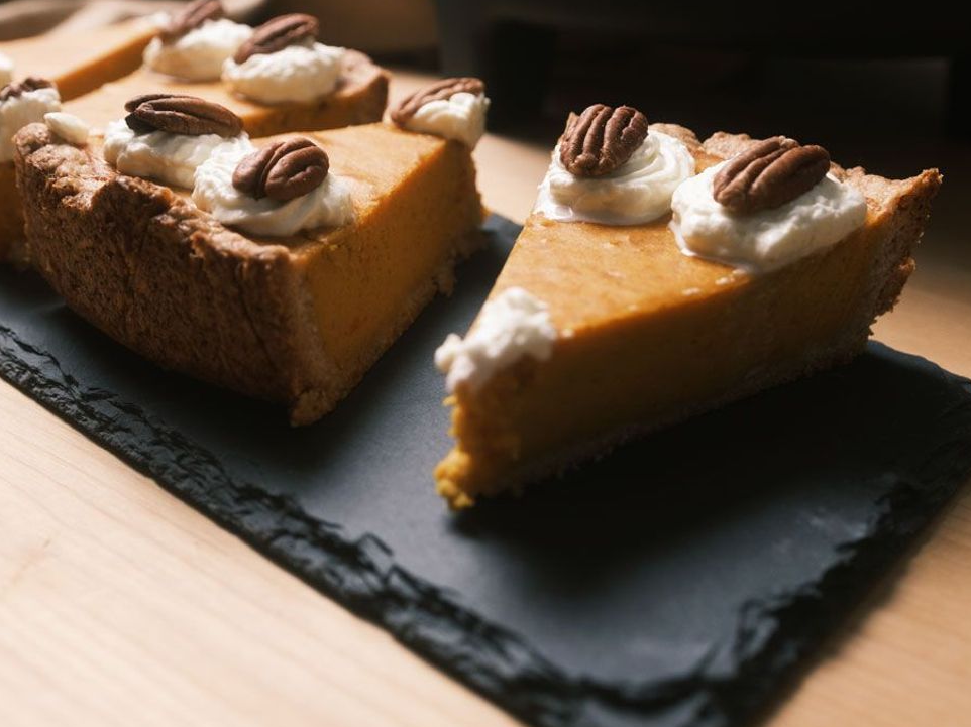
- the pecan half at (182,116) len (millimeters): 27
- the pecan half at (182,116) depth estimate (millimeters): 432
